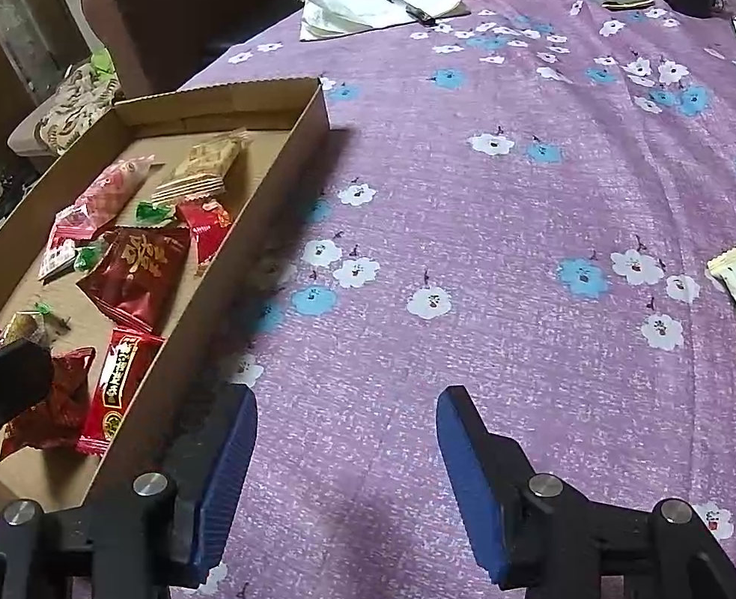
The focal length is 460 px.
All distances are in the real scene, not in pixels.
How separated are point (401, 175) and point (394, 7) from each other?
12.75 inches

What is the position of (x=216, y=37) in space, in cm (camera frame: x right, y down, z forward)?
(-49.1, -85.4, 126.5)

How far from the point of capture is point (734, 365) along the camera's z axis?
14.6 centimetres

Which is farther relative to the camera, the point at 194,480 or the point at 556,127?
the point at 556,127

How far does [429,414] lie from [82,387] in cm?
16.6

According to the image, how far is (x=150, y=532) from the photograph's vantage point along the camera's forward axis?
0.211ft

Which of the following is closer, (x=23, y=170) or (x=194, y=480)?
(x=194, y=480)

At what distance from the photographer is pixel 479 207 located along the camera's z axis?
230 mm

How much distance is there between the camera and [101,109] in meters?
1.447

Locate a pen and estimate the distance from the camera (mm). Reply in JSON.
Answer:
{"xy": [420, 16], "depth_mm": 409}

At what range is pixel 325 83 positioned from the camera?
0.352 m

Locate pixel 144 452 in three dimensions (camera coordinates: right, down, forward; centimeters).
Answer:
(-8.8, 6.2, 16.2)

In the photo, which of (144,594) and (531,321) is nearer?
(144,594)

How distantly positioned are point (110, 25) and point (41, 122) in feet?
3.628

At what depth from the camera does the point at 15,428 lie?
15.5cm

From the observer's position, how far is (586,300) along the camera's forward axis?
7.22 inches

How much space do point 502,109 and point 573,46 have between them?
0.134 meters

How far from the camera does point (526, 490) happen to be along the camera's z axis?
0.078 meters

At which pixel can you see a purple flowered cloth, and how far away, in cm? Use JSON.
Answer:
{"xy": [502, 208], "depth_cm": 22.6}
